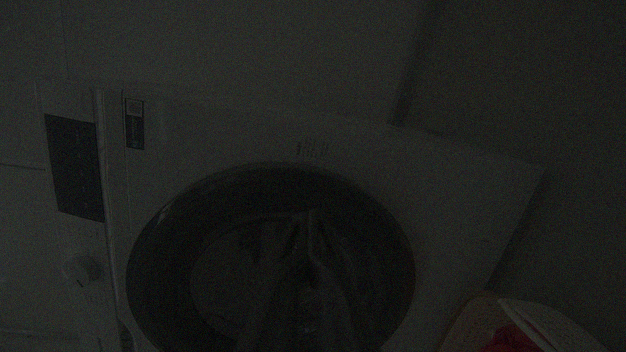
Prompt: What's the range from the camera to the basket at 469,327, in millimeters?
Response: approximately 464mm

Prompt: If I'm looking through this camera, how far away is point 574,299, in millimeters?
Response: approximately 411mm

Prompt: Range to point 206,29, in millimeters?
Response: approximately 778mm

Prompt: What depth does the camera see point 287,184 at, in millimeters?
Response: approximately 349mm

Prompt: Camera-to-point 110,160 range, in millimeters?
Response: approximately 354mm

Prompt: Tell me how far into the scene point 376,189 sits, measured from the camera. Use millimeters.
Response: approximately 412mm

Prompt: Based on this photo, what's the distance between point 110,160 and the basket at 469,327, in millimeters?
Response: approximately 661mm

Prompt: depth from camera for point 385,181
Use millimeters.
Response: approximately 412mm

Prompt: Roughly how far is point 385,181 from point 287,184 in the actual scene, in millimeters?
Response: approximately 161mm

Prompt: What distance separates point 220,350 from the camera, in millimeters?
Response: approximately 445mm

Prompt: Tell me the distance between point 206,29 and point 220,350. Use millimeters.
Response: approximately 830mm

